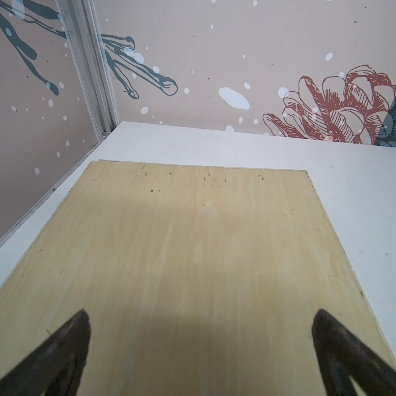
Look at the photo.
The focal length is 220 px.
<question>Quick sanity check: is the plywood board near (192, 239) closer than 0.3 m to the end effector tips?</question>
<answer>yep</answer>
